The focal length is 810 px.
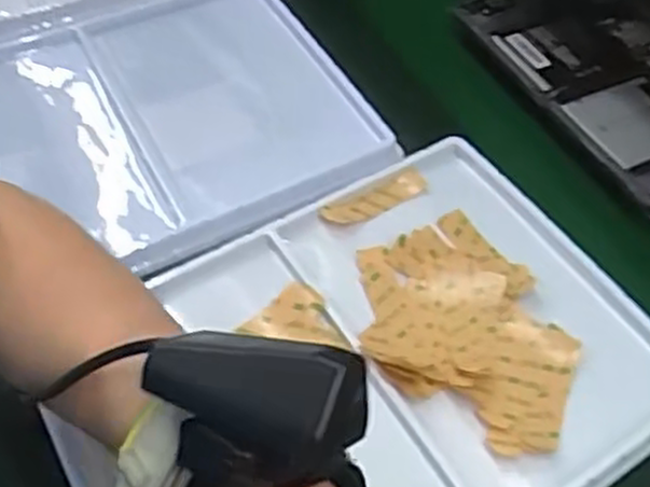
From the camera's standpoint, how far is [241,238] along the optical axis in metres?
0.533

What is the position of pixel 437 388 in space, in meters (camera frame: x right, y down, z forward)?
(0.064, 0.080, 0.467)

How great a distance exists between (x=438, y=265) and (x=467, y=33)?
24.8cm

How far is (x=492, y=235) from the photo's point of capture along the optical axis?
0.542 meters

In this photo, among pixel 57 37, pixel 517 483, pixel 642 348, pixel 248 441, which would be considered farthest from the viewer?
pixel 57 37

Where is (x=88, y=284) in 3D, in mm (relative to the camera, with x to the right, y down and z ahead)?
(-99, 16, 350)

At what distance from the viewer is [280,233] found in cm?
53.5

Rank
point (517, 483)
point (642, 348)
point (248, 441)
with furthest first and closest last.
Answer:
point (642, 348), point (517, 483), point (248, 441)

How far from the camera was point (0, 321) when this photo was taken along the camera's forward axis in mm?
352

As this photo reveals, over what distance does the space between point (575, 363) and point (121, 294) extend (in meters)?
0.272

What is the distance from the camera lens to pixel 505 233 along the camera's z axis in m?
0.538

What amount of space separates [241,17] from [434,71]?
168mm

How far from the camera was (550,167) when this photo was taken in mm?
616

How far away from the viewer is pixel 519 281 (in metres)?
0.508

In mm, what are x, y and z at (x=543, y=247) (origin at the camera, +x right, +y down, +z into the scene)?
(142, 1, 526)

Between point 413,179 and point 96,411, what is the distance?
11.91 inches

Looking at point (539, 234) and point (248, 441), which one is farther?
point (539, 234)

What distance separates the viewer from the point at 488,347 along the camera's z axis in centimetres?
49.2

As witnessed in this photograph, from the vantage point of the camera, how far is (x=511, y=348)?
0.492 meters

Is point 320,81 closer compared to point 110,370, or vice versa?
point 110,370

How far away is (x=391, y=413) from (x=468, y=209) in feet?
0.535

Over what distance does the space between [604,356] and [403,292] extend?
125 mm

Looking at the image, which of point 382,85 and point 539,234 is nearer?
point 539,234
